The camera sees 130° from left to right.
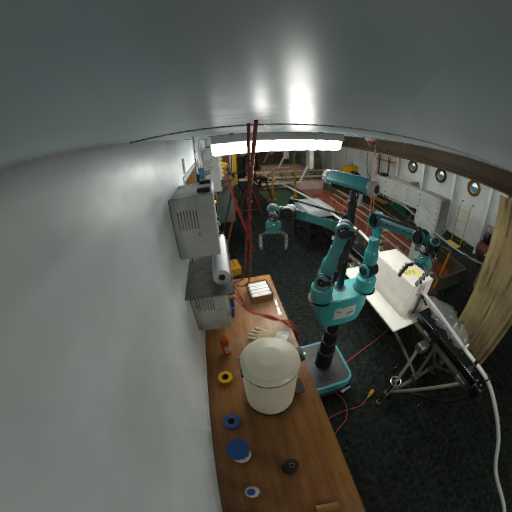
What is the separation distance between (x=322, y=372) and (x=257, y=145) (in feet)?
6.536

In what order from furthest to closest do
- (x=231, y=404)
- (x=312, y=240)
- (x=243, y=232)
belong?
(x=243, y=232)
(x=312, y=240)
(x=231, y=404)

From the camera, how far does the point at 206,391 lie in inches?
40.64

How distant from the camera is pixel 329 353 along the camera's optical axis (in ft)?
5.861

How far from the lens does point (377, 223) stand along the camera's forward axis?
1.211 m

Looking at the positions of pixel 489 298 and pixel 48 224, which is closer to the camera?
pixel 48 224

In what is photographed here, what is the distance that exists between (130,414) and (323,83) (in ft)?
1.662

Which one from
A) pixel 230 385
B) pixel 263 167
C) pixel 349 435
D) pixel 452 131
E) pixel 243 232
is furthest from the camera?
pixel 263 167

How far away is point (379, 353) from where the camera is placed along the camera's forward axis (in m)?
2.217

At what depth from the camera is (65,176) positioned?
22.8cm

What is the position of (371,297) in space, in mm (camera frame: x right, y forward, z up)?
(1171, 2061, -421)

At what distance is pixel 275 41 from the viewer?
1.99 inches

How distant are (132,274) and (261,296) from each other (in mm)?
1254

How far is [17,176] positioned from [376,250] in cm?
156.8

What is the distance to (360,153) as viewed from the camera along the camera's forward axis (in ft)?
13.392

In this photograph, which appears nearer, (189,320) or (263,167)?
(189,320)

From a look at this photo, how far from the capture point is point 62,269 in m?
0.219

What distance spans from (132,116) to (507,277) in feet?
8.999

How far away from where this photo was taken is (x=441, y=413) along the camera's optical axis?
1.351 m

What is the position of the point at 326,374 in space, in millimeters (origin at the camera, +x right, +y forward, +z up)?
(668, 1869, -1123)

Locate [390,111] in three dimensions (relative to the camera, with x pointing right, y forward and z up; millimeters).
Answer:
(139, 171, 150)

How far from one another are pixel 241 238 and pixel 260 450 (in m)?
4.487

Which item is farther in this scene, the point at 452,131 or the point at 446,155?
the point at 446,155
